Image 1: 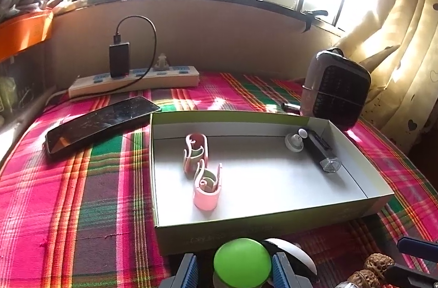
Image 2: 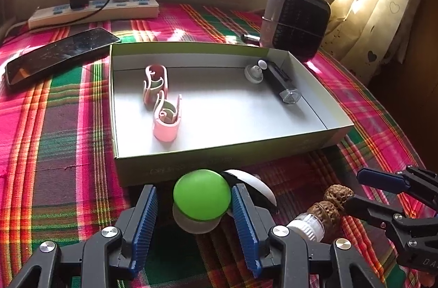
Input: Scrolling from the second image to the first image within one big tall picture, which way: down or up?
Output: Up
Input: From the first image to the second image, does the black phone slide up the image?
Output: Yes
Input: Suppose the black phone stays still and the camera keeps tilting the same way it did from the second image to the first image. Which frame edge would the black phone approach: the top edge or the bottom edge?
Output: The bottom edge
